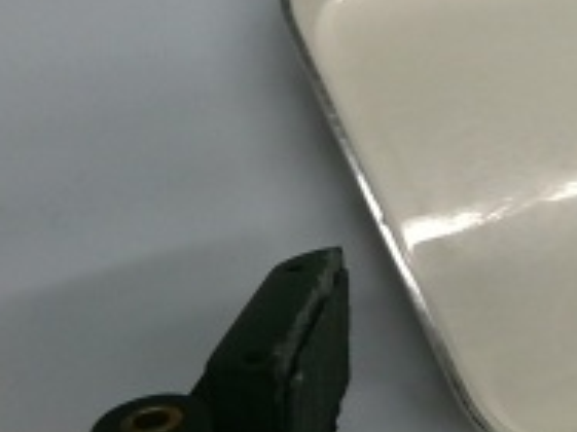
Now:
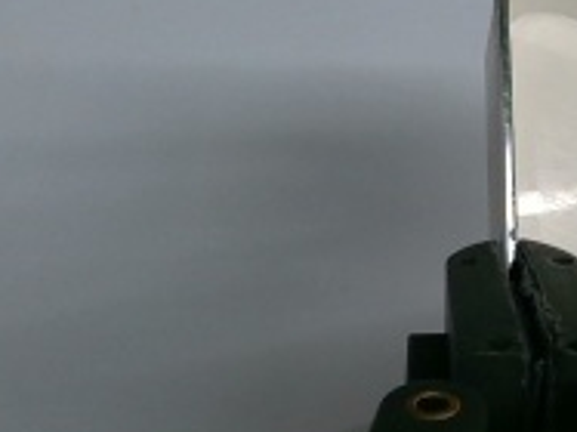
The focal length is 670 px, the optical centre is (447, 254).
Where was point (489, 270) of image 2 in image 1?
on the gripper
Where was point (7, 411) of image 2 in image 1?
out of view
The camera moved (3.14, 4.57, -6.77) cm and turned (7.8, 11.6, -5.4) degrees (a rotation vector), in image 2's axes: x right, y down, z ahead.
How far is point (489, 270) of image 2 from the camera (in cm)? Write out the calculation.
Match in image 1: it moves with the camera, so can't triangulate
Depth ~ 10.4 cm
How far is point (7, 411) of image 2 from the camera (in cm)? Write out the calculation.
Match in image 1: out of view, so can't triangulate
Depth ~ 17.0 cm
